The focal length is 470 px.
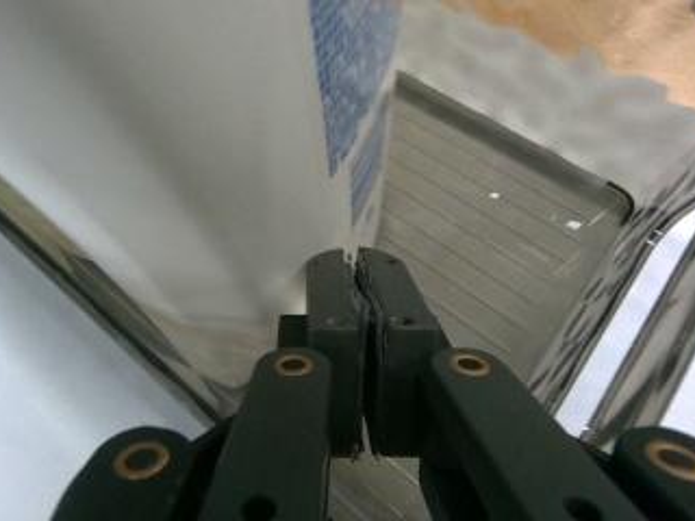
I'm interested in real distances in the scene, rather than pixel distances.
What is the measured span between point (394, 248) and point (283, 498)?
0.430ft

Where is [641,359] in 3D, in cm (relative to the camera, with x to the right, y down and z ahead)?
(5.5, 1.9, 9.3)

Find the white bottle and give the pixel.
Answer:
(177, 140)

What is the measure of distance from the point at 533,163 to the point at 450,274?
0.058m

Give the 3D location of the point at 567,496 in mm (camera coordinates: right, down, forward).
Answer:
(22, 24, 49)

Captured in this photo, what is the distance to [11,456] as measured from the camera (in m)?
0.143

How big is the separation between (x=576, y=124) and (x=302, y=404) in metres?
0.158

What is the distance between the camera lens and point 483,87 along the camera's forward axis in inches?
7.41

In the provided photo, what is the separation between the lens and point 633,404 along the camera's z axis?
8.5 cm

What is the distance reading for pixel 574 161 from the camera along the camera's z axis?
187 millimetres

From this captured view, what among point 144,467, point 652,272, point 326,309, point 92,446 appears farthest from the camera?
point 652,272

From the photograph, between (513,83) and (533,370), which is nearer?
(533,370)

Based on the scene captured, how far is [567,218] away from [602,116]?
36 mm

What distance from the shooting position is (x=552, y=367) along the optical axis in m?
0.148

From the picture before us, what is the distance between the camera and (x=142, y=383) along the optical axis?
15.3 cm

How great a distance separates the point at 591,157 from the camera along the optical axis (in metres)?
0.181

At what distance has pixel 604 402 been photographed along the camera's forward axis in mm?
96

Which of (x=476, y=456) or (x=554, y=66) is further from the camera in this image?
(x=554, y=66)
